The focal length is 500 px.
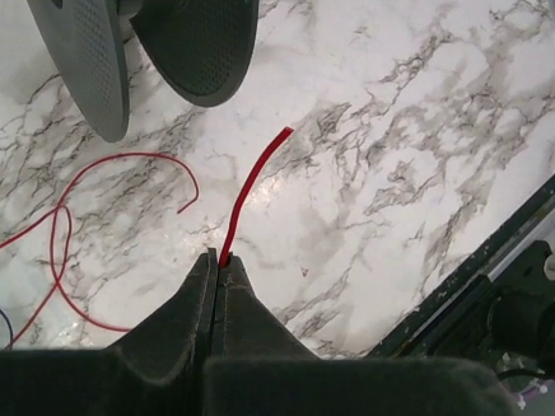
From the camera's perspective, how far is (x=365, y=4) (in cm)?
45.3

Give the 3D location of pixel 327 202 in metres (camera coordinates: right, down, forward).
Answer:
(0.044, -0.005, 0.446)

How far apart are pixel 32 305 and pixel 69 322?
28mm

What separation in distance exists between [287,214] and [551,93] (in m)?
0.366

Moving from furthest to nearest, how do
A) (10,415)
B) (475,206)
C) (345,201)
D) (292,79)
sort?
(475,206) → (345,201) → (292,79) → (10,415)

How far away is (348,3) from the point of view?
44.4cm

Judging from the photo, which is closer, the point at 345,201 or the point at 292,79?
the point at 292,79

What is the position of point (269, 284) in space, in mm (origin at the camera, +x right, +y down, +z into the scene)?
(-8, 64, 423)

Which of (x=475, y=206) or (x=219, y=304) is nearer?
(x=219, y=304)

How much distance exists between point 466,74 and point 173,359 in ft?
1.687

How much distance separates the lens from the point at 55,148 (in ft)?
1.102

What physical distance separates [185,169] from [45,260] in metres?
0.121

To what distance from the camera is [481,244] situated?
543 millimetres

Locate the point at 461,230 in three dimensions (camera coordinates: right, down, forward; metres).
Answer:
(0.188, 0.023, 0.527)

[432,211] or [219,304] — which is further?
[432,211]

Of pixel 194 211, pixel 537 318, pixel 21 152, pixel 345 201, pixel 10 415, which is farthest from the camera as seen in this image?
pixel 537 318

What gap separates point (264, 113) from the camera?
1.349ft

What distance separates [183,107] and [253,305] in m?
0.301

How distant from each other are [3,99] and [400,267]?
0.370m

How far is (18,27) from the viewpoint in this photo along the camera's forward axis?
32.0 centimetres

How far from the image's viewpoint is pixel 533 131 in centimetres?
57.1

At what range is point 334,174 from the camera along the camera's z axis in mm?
447

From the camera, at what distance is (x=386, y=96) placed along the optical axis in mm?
470
